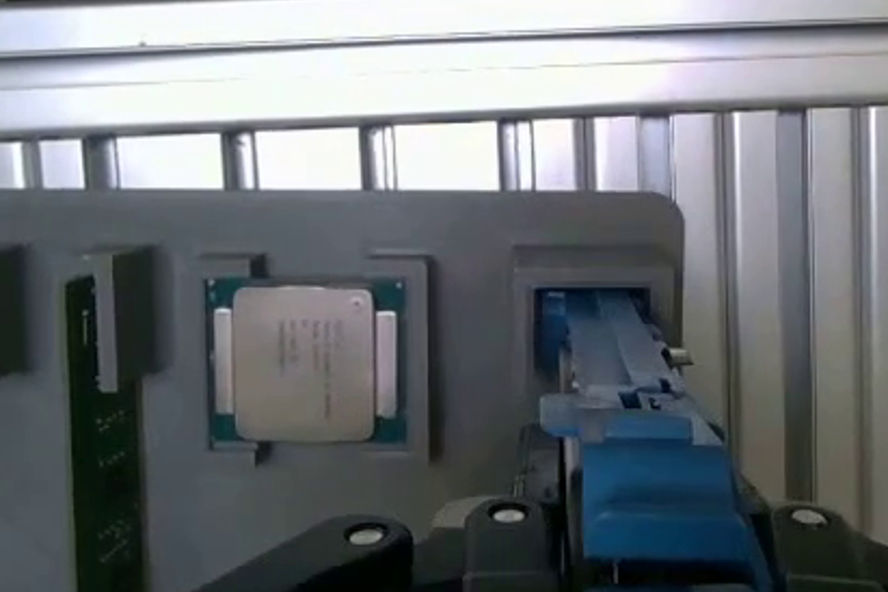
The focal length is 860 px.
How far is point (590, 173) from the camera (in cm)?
25.0
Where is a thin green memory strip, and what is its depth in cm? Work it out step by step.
Pixel: (104, 422)
Opposite edges: (72, 462), (139, 460)
Size in the image = sqrt((139 - 72)^2 + (462 - 460)^2) = 67 px
Physical size: about 1.8 cm
Depth = focal length * physical size / size in the image = 860 * 1.8 / 67 = 23.1 cm
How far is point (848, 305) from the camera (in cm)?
25.4
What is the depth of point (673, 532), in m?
0.096
